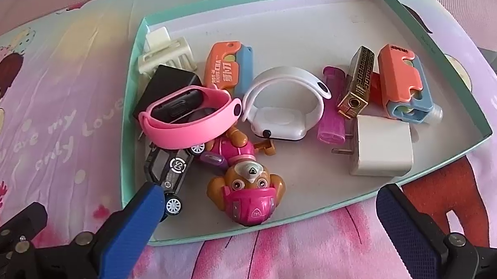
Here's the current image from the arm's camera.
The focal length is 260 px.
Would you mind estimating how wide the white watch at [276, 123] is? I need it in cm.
5.3
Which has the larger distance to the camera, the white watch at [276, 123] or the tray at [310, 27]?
tray
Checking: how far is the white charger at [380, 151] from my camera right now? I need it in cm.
16.0
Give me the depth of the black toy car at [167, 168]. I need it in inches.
6.0
